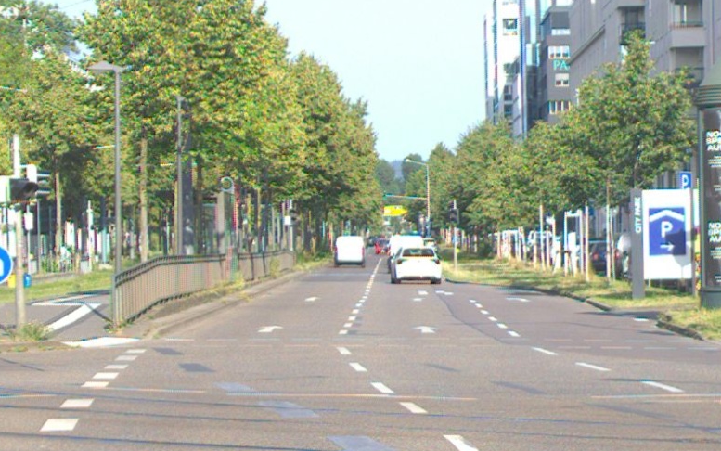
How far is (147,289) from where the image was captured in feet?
177

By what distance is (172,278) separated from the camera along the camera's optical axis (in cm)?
5888

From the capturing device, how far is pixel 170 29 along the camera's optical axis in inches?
2605

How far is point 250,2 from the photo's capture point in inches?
3007

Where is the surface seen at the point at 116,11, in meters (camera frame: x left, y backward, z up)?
(5.15, -67.44, 4.48)

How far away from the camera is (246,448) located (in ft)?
72.8

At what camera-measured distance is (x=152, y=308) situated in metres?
54.2

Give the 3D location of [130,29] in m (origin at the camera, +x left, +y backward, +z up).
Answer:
(4.77, -66.05, 4.04)

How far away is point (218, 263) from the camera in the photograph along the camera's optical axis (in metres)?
73.1

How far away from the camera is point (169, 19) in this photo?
65978 millimetres

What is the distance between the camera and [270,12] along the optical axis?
76839mm
